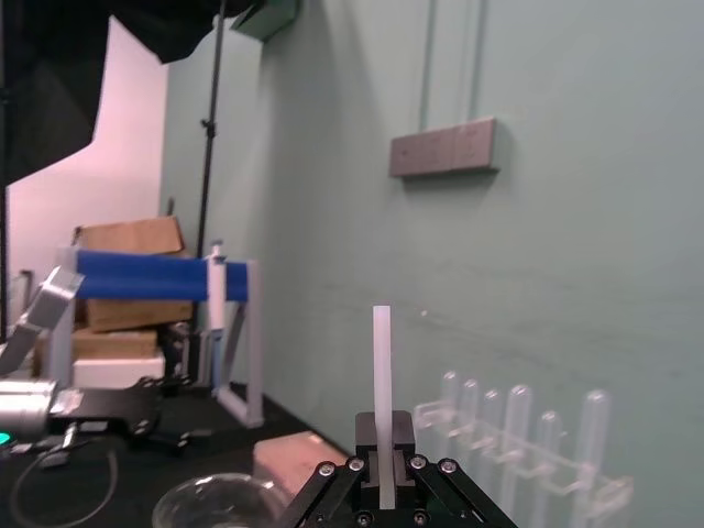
**The surface at (685,99) — depth in mm?**
roughly 585 millimetres

**The surface at (144,76) — depth in mm?**
roughly 2543 millimetres

**The surface at (239,140) — depth in mm?**
roughly 1734 millimetres

**The surface at (437,435) — depth in mm?**
roughly 369 millimetres

**The surface at (173,509) — depth in mm?**
roughly 320 millimetres

**The surface at (231,249) — depth in mm?**
roughly 1740 millimetres

**Depth to the surface at (377,224), please. Give it in mm.**
roughly 1062 millimetres

